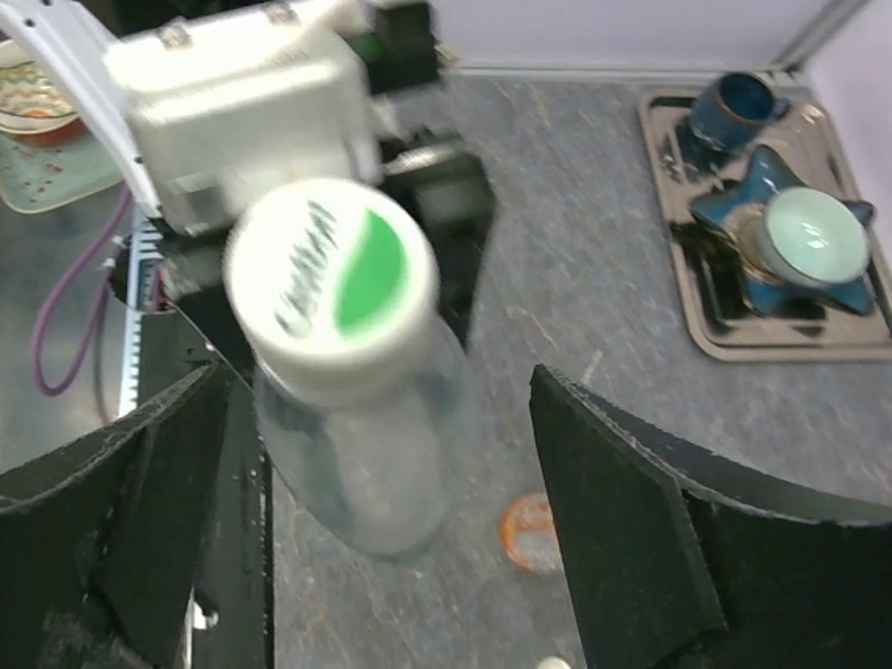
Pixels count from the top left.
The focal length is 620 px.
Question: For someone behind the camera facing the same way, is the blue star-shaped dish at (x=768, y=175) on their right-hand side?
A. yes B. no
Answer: A

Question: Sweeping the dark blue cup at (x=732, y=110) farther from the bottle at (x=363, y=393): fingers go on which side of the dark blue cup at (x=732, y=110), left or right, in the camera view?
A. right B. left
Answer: B

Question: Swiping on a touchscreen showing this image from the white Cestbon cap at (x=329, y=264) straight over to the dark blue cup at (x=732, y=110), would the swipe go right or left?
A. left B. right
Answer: B

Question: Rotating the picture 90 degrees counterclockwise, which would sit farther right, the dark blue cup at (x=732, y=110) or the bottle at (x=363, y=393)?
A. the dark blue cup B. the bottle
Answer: B

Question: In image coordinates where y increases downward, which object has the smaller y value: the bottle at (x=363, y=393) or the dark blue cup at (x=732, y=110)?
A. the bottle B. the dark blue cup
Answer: B

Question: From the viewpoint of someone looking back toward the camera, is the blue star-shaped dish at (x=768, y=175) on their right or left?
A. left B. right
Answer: A

